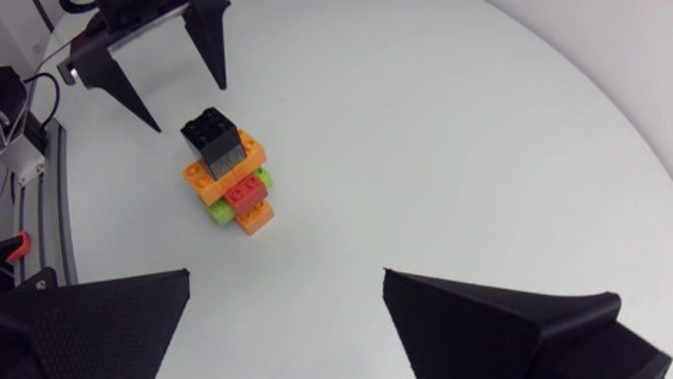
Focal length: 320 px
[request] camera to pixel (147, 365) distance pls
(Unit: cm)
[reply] It's roughly 6.9 cm from the lens.
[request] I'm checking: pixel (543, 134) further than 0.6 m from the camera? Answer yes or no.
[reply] No
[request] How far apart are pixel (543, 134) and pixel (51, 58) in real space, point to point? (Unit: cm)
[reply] Estimated: 105.9 cm.
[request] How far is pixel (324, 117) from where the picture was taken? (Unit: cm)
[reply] 37.0 cm from the camera.
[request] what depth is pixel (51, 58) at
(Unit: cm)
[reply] Somewhere near 52.6 cm.
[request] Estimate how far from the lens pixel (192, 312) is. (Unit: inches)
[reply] Roughly 9.8 in from the viewpoint.
